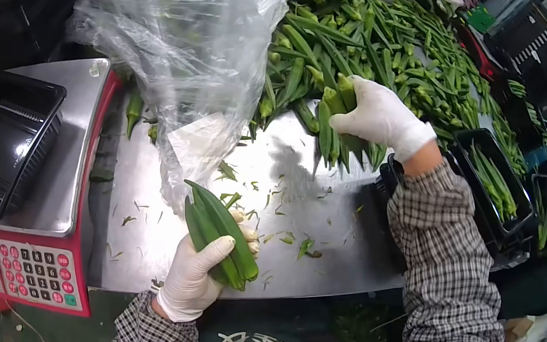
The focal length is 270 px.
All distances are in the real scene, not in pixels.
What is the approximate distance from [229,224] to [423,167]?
8.31 inches

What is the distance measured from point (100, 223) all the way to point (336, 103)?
339 millimetres

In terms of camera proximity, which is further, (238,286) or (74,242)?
(238,286)

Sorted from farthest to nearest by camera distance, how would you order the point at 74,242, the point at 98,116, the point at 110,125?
the point at 110,125
the point at 98,116
the point at 74,242

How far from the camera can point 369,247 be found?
41.1cm

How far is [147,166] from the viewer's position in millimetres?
344

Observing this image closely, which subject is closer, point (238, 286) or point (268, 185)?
point (238, 286)

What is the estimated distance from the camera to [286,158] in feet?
1.343

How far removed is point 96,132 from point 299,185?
0.941 ft

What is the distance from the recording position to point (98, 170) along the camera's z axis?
12.29 inches

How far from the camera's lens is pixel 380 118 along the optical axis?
0.873ft

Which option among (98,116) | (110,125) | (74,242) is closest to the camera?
(74,242)

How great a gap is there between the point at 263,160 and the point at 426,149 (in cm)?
23.4

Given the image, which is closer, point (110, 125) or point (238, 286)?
point (238, 286)

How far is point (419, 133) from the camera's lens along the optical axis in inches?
9.60

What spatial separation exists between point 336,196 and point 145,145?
0.298 metres

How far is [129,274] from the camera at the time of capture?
0.924 feet

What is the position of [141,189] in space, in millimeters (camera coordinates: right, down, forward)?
(-175, 22, 328)

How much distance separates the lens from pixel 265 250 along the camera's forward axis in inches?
13.73

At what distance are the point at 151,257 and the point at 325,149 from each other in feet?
0.976

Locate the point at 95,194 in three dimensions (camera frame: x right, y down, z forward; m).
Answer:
(-0.242, 0.027, 0.308)

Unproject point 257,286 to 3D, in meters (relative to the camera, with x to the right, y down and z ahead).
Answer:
(-0.019, 0.150, 0.328)

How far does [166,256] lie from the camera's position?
0.304m
